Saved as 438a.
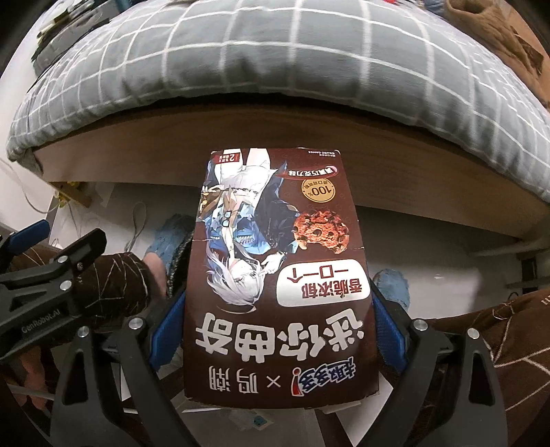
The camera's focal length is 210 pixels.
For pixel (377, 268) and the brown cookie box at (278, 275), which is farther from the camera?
pixel (377, 268)
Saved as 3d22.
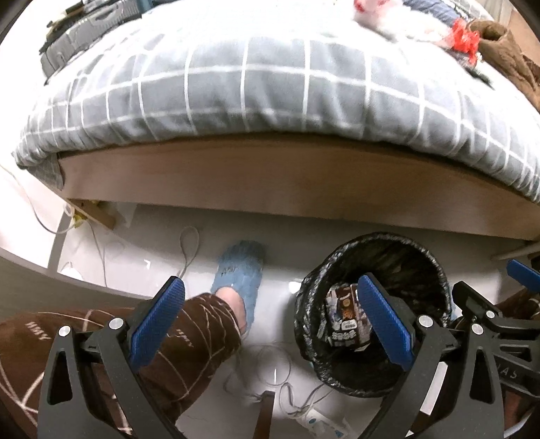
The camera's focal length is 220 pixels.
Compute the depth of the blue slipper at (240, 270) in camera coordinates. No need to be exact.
roughly 51cm
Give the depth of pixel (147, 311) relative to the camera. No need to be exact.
roughly 7cm
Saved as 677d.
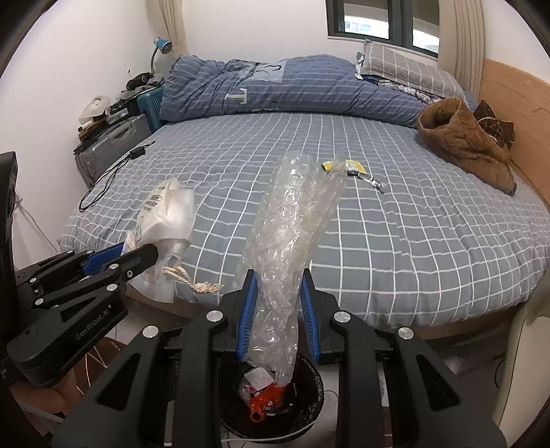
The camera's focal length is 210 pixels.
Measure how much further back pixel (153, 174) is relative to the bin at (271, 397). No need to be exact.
roughly 11cm
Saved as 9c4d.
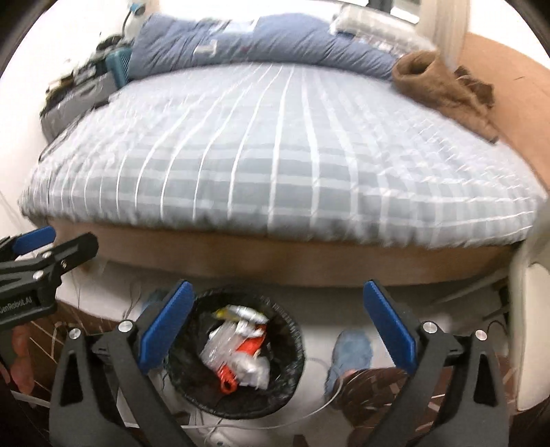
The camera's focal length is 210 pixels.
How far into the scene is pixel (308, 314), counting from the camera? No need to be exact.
roughly 62cm
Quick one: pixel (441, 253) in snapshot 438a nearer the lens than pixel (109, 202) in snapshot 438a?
yes
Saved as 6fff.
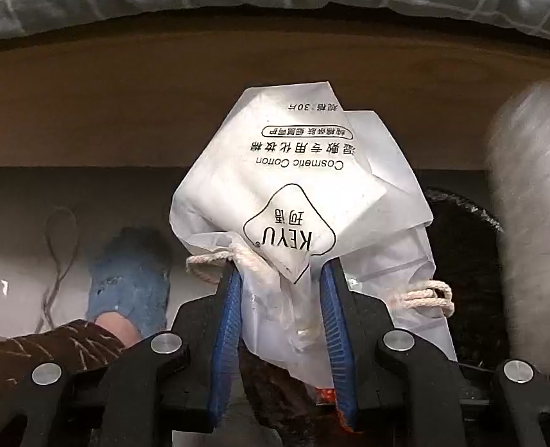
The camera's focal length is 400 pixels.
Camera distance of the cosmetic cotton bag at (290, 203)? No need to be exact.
roughly 12cm
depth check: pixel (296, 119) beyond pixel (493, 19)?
no
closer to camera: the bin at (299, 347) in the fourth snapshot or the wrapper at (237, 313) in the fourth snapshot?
the bin
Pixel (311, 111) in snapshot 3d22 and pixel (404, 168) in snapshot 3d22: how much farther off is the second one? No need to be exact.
roughly 5cm
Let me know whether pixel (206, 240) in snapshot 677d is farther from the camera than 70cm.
no
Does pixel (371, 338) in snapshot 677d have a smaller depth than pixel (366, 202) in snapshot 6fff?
yes
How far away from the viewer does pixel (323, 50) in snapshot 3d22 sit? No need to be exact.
roughly 12cm
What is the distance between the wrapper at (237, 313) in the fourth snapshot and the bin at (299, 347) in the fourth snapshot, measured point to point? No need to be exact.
roughly 15cm
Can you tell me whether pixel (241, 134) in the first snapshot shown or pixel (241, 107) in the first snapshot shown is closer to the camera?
pixel (241, 107) in the first snapshot shown
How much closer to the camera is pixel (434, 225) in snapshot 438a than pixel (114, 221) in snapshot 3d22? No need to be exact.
9cm
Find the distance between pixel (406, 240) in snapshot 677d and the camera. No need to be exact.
roughly 35cm
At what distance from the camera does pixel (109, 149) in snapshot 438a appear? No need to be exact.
roughly 27cm
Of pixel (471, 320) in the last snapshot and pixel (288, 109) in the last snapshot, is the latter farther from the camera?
no
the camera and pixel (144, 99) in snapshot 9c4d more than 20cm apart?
yes
